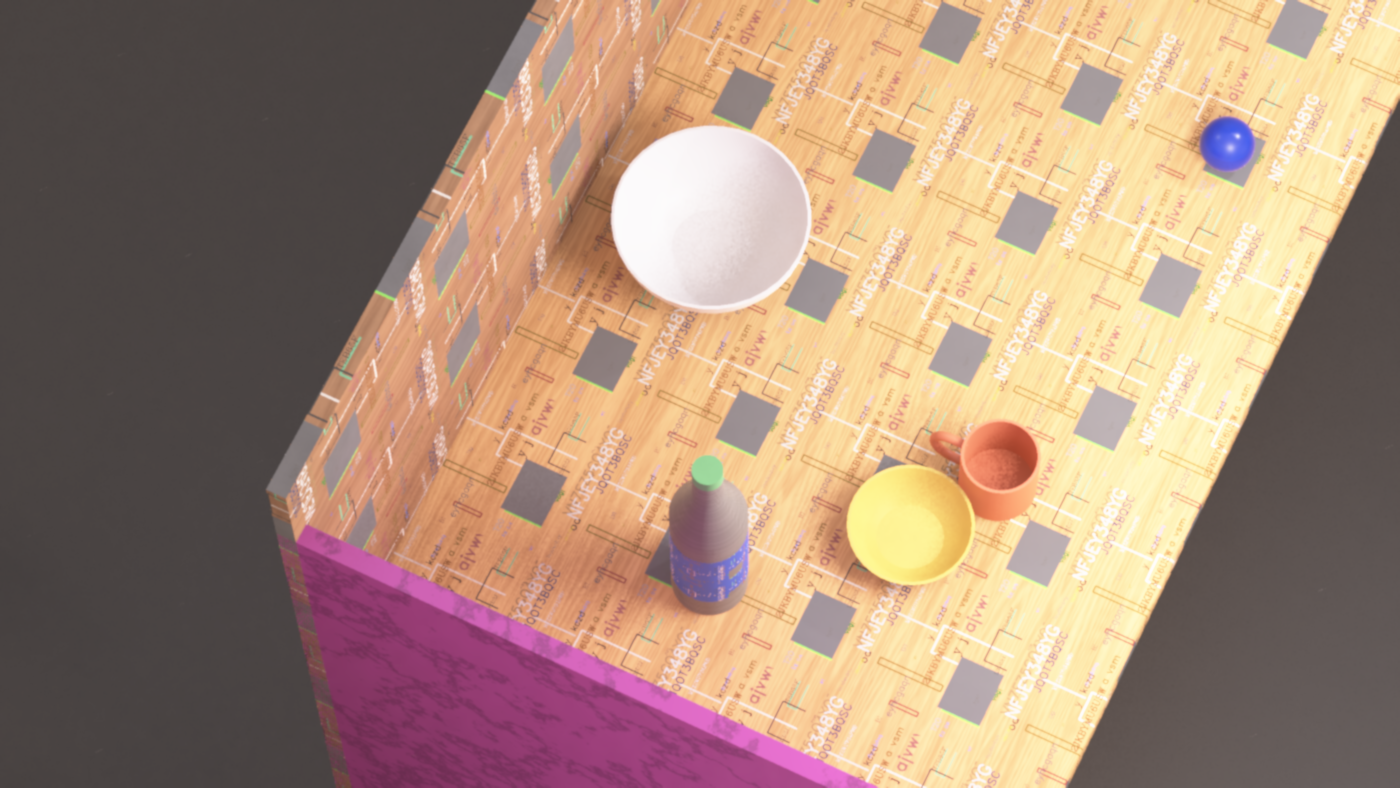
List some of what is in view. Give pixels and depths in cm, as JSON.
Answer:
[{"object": "bottle", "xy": [708, 540], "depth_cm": 510.4}, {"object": "ball", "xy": [1227, 144], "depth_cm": 540.9}]

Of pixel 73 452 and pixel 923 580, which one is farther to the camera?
pixel 73 452

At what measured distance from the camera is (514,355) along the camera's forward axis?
5390 mm

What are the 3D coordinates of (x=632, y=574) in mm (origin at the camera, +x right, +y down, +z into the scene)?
(-66, 178, 5303)

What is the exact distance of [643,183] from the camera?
5411 mm

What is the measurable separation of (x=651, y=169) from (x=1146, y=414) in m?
0.553

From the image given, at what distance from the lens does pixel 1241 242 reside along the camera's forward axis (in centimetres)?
542.8

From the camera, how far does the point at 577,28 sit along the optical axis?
510.1 centimetres

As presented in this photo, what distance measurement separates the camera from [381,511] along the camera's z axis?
5.184m

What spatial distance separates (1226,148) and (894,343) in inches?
15.25

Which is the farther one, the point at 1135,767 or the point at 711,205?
the point at 1135,767

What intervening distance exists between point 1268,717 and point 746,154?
44.95 inches

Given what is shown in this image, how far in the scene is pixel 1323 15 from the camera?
552.1 centimetres

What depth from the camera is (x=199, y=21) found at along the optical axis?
6.506 metres

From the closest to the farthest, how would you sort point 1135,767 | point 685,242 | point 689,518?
point 689,518
point 685,242
point 1135,767

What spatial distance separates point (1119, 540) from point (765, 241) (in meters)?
0.471

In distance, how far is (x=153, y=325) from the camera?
635.9cm

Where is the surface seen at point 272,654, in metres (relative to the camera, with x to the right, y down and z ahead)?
(-0.492, 0.300, 6.206)
